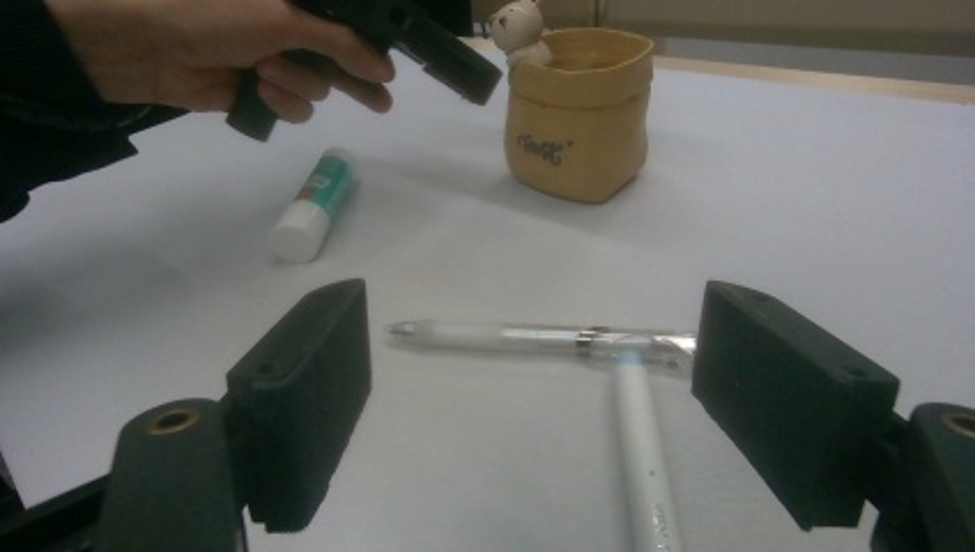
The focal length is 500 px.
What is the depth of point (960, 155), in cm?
28.9
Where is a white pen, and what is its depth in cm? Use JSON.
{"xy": [665, 348], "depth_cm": 20.2}
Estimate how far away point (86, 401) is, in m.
0.217
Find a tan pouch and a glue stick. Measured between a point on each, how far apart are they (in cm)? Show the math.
Tan pouch: at (578, 97), depth ≈ 25.1 cm
Glue stick: at (300, 233), depth ≈ 26.7 cm
Difference in the image plane ≈ 16.0 cm
Depth difference = 26.7 − 25.1 = 1.6 cm
Straight-line distance = √(difference in the image plane² + depth difference²) = √(16.0² + 1.6²) = 16.1 cm
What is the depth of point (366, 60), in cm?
26.6
